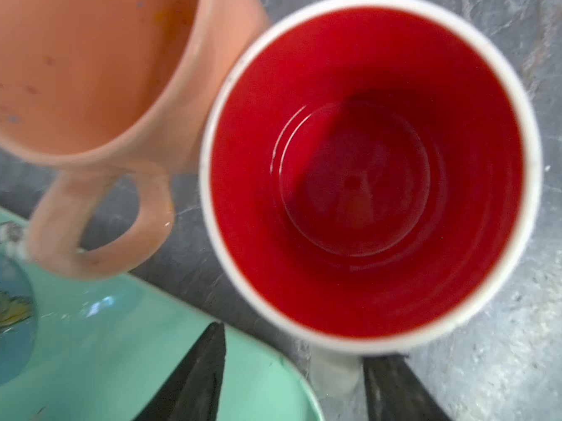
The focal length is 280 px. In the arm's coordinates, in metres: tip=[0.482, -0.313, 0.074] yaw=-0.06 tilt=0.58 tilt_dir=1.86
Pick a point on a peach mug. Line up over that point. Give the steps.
Peach mug: pixel (69, 41)
Spot straight below the gripper: (313, 284)
Error right in the picture ≈ -0.085 m
Error up in the picture ≈ 0.100 m
Picture right, in the arm's axes = (cos(yaw), sin(yaw)) = (cos(-0.06), sin(-0.06)) = (0.998, -0.060)
Picture up, in the arm's axes = (-sin(yaw), cos(yaw)) = (0.060, 0.998)
Move = error right × picture right + error up × picture up = -0.085 × (0.998, -0.060) + 0.100 × (0.060, 0.998) = (-0.079, 0.105) m
Target = tip + move = (0.482, -0.313) + (-0.079, 0.105) = (0.403, -0.208) m
Length of the move = √((-0.079)² + 0.105²) = 0.131 m
Lined up before moving (within 0.02 m)? 0.131 ≥ 0.02, so no
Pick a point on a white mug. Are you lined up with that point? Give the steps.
White mug: pixel (368, 176)
Spot straight below the gripper: (313, 284)
Error right in the picture ≈ 0.029 m
Error up in the picture ≈ 0.053 m
Picture right, in the arm's axes = (cos(yaw), sin(yaw)) = (cos(-0.06), sin(-0.06)) = (0.998, -0.060)
Picture up, in the arm's axes = (-sin(yaw), cos(yaw)) = (0.060, 0.998)
Move = error right × picture right + error up × picture up = 0.029 × (0.998, -0.060) + 0.053 × (0.060, 0.998) = (0.032, 0.051) m
Target = tip + move = (0.482, -0.313) + (0.032, 0.051) = (0.514, -0.262) m
Length of the move = √(0.032² + 0.051²) = 0.060 m
Lined up (within 0.02 m)? 0.060 ≥ 0.02, so no
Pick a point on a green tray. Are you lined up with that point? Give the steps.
Green tray: pixel (155, 353)
Spot straight below the gripper: (313, 284)
Error right in the picture ≈ -0.095 m
Error up in the picture ≈ -0.042 m
Picture right, in the arm's axes = (cos(yaw), sin(yaw)) = (cos(-0.06), sin(-0.06)) = (0.998, -0.060)
Picture up, in the arm's axes = (-sin(yaw), cos(yaw)) = (0.060, 0.998)
Move = error right × picture right + error up × picture up = -0.095 × (0.998, -0.060) + (-0.042) × (0.060, 0.998) = (-0.097, -0.036) m
Target = tip + move = (0.482, -0.313) + (-0.097, -0.036) = (0.385, -0.349) m
Length of the move = √((-0.097)² + (-0.036)²) = 0.103 m
Lined up (within 0.02 m)? 0.103 ≥ 0.02, so no
